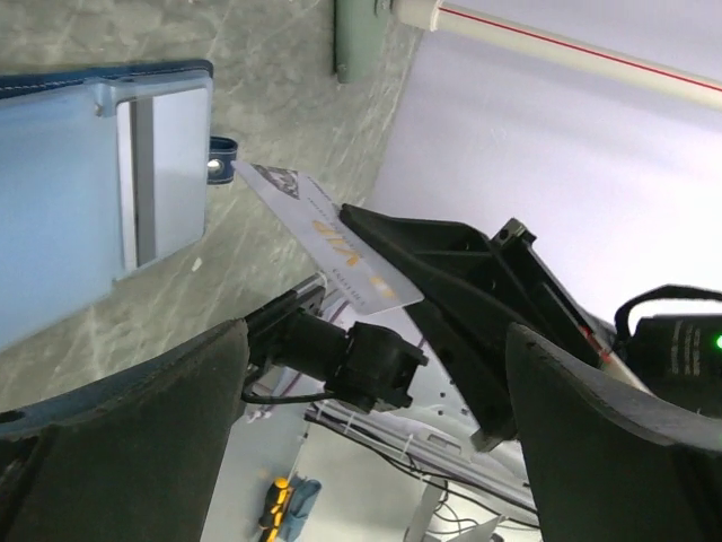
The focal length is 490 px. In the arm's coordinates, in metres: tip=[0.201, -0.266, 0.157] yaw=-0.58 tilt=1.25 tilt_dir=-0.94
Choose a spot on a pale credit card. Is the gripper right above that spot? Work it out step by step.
Pale credit card: pixel (377, 288)
Going straight down, the gripper lands at: (11, 197)
Gap right in the image ≈ 0.024 m
Gap up in the image ≈ -0.039 m
Image right, in the arm's axes = (cos(yaw), sin(yaw)) = (cos(-0.58), sin(-0.58)) = (0.836, -0.548)
Image up, in the arm's axes = (-sin(yaw), cos(yaw)) = (0.548, 0.836)
Move = gap right * image right + gap up * image up = 0.024 * (0.836, -0.548) + (-0.039) * (0.548, 0.836) = (-0.001, -0.046) m
Goal = tip + move = (0.201, -0.266) + (-0.001, -0.046) = (0.200, -0.312) m
Length of the move = sqrt((-0.001)^2 + (-0.046)^2) = 0.046 m
Lined up (within 0.02 m)? 0.046 >= 0.02, so no
